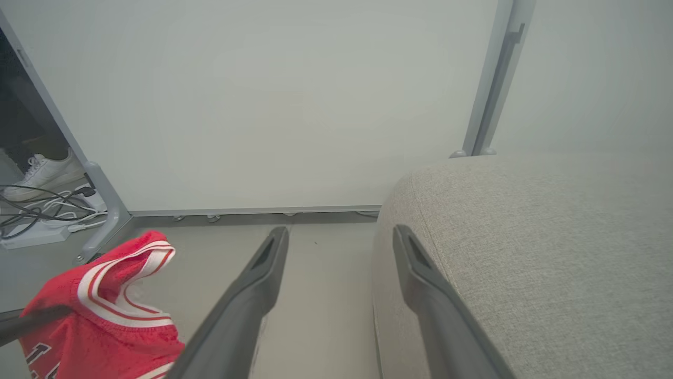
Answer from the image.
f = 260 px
how about the point at (380, 126), is it farther than 1 m from the camera
=> No
I'm trying to figure out if the point at (333, 121) or the point at (386, 20) is closer to the camera. Which?
=> In the comparison between the point at (333, 121) and the point at (386, 20), the closer to the camera is the point at (386, 20).
the point at (85, 142) further than 0.3 m from cam
=> Yes
Between the point at (57, 174) and the point at (336, 247), which is nearer the lens?
=> Between the point at (336, 247) and the point at (57, 174), the one closer to the camera is the point at (336, 247).
Tell me the distance from the viewpoint to the point at (60, 49).
=> In camera coordinates, the point at (60, 49) has a depth of 0.496 m.
Distance from the point at (386, 20) to the point at (333, 121)?
=> Straight-line distance, the point at (333, 121) to the point at (386, 20): 0.219 m.
